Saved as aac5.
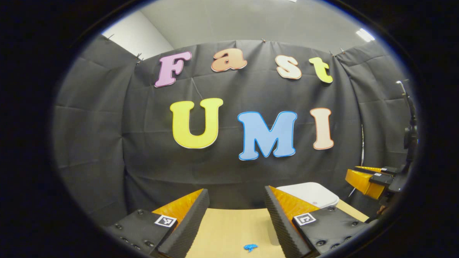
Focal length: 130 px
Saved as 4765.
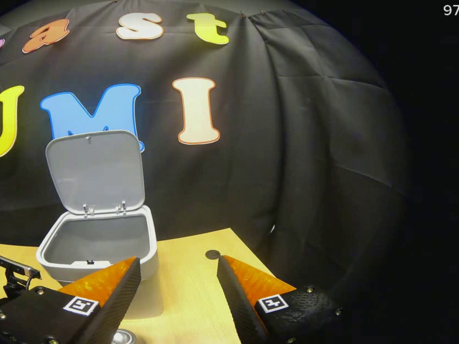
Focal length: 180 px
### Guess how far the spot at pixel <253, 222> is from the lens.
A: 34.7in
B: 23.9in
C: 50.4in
A

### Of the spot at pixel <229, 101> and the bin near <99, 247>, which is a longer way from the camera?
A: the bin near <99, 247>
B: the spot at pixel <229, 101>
B

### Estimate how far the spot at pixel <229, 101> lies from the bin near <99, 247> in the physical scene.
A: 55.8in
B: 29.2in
B

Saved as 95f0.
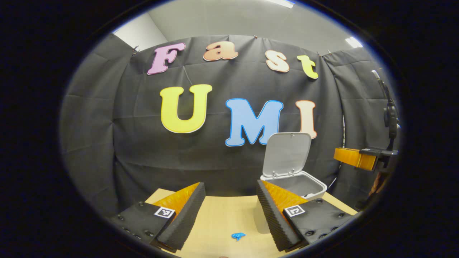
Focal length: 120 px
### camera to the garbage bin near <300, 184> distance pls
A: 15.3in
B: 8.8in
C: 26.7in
A

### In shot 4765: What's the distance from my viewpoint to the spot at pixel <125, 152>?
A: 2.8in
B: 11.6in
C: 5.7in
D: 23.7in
B

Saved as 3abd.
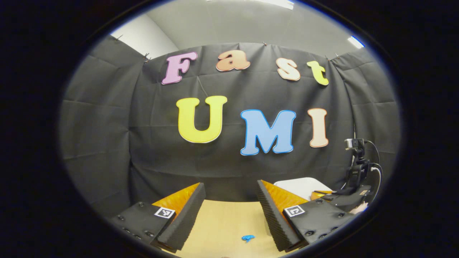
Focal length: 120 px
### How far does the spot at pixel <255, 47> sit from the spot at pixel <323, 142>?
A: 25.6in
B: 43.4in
B

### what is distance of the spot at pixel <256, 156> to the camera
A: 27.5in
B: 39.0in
A

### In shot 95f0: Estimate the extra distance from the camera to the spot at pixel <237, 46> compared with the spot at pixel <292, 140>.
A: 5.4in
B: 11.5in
B

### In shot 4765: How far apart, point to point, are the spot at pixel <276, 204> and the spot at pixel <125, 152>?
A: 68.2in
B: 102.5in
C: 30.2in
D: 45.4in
C

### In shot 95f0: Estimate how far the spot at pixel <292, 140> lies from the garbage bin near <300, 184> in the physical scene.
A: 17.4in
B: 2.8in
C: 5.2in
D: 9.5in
D

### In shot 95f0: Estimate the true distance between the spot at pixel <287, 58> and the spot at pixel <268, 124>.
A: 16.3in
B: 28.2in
B

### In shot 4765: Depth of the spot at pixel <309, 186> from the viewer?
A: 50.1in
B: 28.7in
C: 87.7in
B

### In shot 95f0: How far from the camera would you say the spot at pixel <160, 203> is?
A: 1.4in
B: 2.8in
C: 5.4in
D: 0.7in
B

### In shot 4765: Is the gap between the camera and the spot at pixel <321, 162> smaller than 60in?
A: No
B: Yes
B

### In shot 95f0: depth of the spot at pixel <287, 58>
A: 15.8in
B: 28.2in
B

